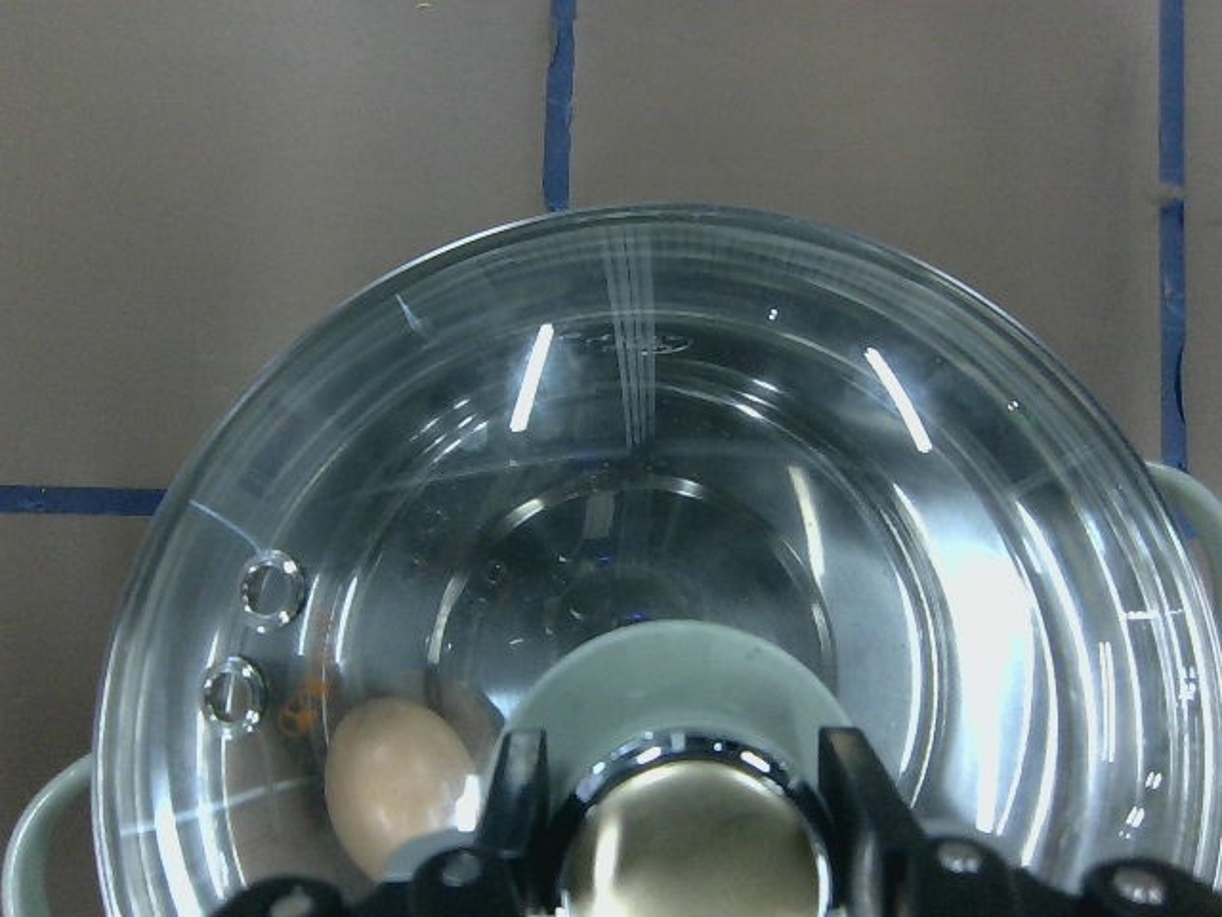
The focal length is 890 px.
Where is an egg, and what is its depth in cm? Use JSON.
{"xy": [401, 768], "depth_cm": 26.4}
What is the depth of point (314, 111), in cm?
33.7
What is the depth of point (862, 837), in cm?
12.6
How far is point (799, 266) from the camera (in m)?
0.22
